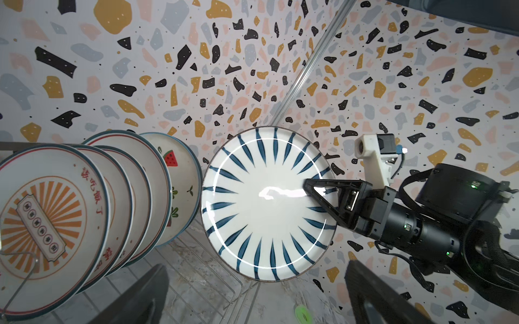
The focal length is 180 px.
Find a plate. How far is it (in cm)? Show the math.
Pixel: (269, 230)
Opposite edges: (201, 206), (315, 202)
Span in pixels = √((315 - 201)² + (206 - 202)²) = 114 px
Physical span ≈ 16.8 cm
Distance from the camera = focal length × physical span / span in pixels = 180 × 16.8 / 114 = 26.5 cm
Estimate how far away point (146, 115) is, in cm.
49.5
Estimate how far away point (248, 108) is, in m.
0.73
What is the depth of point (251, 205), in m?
0.27
